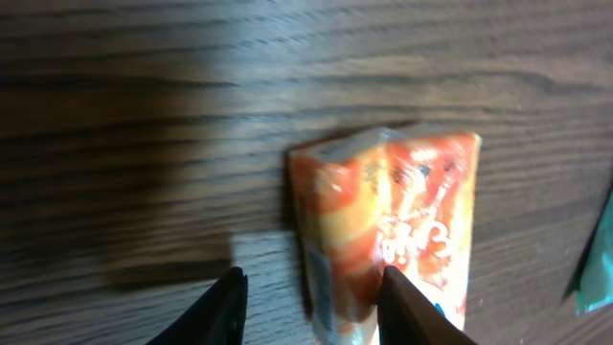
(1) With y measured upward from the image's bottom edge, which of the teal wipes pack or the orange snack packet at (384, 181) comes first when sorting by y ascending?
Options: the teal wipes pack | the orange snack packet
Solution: the teal wipes pack
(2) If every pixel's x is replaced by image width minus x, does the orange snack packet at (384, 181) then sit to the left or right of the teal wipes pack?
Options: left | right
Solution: right
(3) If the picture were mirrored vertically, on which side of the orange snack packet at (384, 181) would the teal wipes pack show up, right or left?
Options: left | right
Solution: right
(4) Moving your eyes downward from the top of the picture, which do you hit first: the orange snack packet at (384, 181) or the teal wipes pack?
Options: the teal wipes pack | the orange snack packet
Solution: the orange snack packet
